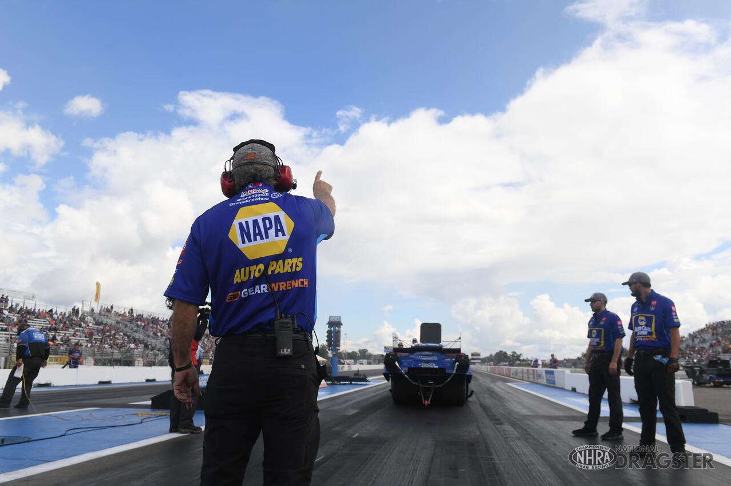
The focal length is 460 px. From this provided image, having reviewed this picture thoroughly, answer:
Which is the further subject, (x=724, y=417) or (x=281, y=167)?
(x=724, y=417)

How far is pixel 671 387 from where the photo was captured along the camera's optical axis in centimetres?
488

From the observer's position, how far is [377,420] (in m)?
7.41

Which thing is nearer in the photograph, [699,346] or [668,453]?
[668,453]

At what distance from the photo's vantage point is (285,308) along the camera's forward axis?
6.17 feet

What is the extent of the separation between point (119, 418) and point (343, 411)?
144 inches

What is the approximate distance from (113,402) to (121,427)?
153 inches

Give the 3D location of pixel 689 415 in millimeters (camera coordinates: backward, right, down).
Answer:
(-7506, 5293, 2831)

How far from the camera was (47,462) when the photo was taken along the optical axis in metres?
4.09

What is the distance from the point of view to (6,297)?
1015 inches

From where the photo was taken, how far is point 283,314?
6.08 feet

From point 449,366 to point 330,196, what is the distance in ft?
26.9

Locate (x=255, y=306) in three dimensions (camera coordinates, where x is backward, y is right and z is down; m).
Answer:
(-1.84, -0.44, 0.25)

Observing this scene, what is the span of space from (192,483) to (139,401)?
7511 mm

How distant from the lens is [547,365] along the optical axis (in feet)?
216

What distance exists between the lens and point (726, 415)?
8.90 m

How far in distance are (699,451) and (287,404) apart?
5350mm

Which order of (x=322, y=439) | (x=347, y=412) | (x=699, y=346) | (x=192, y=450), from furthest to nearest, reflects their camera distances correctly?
(x=699, y=346), (x=347, y=412), (x=322, y=439), (x=192, y=450)

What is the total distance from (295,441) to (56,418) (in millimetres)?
7053

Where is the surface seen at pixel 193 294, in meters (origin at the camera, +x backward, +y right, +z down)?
(-1.90, -0.71, 0.21)

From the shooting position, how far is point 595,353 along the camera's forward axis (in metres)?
6.35

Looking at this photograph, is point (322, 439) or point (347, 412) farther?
point (347, 412)

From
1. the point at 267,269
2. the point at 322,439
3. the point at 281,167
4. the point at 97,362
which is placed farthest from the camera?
the point at 97,362
